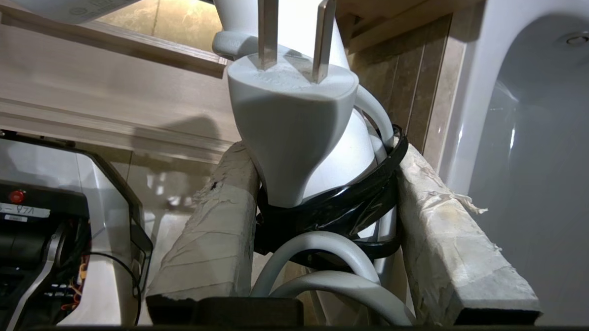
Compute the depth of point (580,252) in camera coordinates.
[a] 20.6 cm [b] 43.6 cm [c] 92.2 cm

[c] 92.2 cm

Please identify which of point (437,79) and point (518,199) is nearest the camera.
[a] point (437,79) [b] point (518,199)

[a] point (437,79)

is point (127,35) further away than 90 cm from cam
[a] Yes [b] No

[b] No

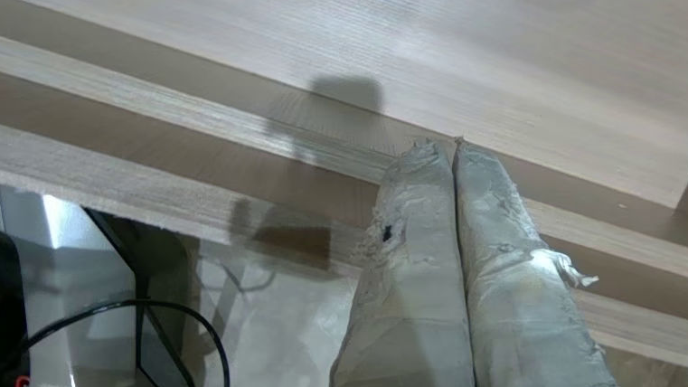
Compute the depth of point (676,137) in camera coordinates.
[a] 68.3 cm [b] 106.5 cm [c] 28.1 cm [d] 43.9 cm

[d] 43.9 cm

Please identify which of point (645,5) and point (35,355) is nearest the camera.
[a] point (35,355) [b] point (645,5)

[b] point (645,5)

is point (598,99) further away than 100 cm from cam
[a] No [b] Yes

[a] No

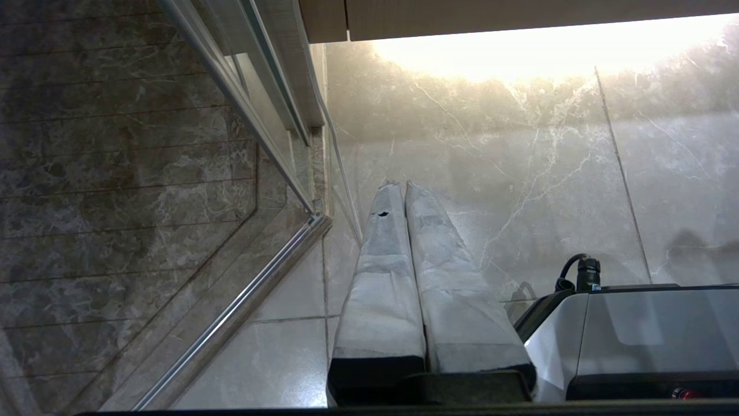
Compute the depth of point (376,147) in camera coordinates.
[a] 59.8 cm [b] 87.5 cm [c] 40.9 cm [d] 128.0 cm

[a] 59.8 cm

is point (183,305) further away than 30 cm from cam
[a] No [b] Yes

[b] Yes

